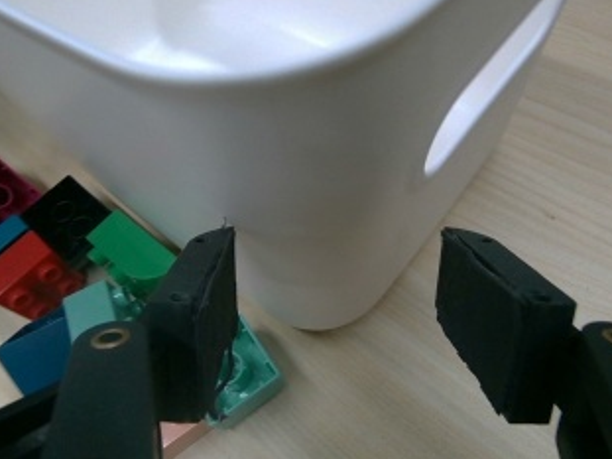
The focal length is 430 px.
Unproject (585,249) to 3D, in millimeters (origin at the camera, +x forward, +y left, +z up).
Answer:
(198, -129, -9)

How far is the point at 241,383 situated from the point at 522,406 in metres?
0.12

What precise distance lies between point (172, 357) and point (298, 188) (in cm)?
4.2

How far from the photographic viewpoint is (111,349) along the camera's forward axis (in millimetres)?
62

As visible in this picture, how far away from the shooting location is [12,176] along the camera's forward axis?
234 millimetres

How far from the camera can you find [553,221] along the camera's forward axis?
8.11 inches

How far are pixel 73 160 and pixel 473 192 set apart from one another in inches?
9.28

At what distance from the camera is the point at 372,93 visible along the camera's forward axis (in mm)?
67

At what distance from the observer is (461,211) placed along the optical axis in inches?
8.42

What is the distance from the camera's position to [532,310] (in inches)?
2.71

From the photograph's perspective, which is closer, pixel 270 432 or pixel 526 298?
pixel 526 298

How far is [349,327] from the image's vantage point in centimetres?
19.2

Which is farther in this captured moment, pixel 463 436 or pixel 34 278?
pixel 34 278

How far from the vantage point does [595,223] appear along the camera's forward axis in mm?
204

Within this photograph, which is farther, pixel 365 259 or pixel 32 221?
pixel 32 221

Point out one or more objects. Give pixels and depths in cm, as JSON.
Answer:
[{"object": "black brick", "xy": [67, 215], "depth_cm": 21.6}, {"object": "red brick", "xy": [32, 270], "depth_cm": 19.0}]

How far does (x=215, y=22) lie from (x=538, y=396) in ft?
1.01

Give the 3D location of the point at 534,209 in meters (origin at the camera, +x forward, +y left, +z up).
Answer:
(0.210, -0.112, 0.010)
